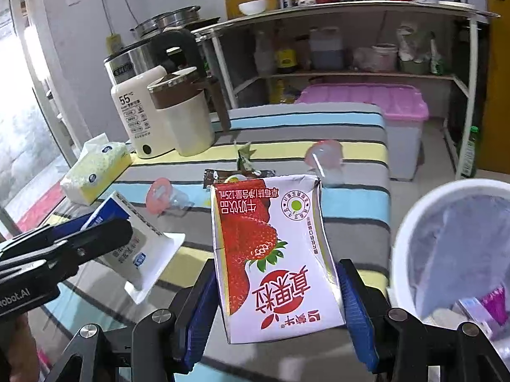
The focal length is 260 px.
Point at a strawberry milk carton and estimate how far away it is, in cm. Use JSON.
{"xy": [274, 266], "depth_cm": 10.5}
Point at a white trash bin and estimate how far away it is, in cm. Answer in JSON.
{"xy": [473, 236], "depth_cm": 24.9}
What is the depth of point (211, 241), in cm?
25.5
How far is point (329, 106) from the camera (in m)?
0.45
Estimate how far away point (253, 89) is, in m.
1.27
